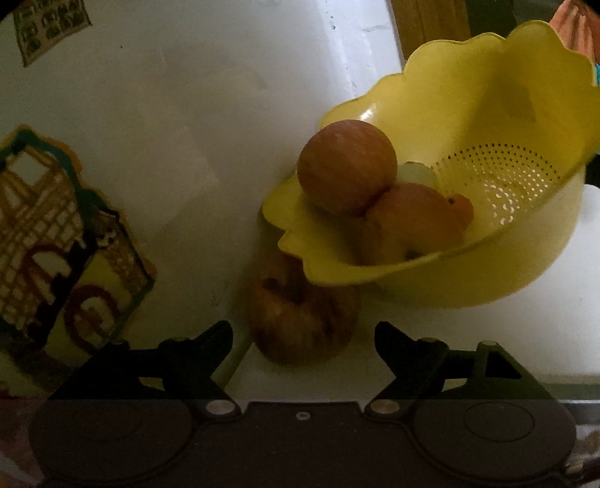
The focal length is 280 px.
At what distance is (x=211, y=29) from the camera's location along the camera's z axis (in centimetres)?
11.9

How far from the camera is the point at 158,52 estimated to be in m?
0.098

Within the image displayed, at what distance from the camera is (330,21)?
226 mm

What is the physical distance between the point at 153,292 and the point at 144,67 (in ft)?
0.368

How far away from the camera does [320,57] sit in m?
0.227

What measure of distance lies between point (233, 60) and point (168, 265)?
13.2cm

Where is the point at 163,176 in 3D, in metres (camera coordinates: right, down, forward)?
(-0.068, -0.040, 0.121)

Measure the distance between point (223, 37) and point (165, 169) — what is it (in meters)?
0.097

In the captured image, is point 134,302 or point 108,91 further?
point 134,302

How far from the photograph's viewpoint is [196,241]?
14.5cm

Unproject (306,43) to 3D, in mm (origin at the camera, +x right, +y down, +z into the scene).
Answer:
(3, -200, 205)

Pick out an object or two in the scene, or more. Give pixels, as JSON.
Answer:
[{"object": "yellow colander", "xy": [488, 123]}, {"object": "apple", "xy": [300, 319]}, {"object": "small pale fruit", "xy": [416, 172]}]

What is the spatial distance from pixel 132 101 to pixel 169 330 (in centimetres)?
11.7

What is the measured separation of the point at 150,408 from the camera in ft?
0.160

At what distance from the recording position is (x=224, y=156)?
0.503 feet

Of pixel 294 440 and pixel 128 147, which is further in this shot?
pixel 128 147

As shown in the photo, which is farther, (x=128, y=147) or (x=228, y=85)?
(x=228, y=85)

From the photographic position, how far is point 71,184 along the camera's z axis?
0.264 ft
